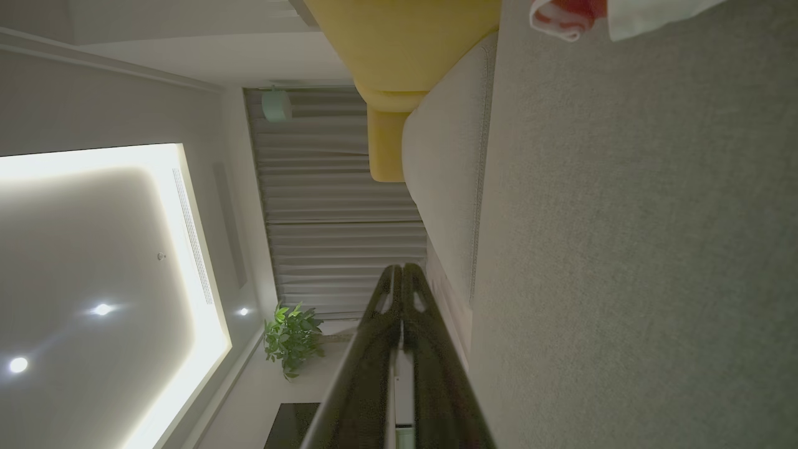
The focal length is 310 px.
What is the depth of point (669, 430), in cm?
13.2
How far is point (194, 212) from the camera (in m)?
2.96
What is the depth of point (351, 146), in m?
3.54
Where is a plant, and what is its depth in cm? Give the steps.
Position in the image: (292, 331)
Edge pixels: (266, 356), (317, 318)
Size in the image = √((317 - 266)² + (356 - 318)²) = 64 px
Physical size ≈ 75.7 cm
Distance from the camera = focal length · physical size / size in the image = 310 · 75.7 / 64 = 366.7 cm
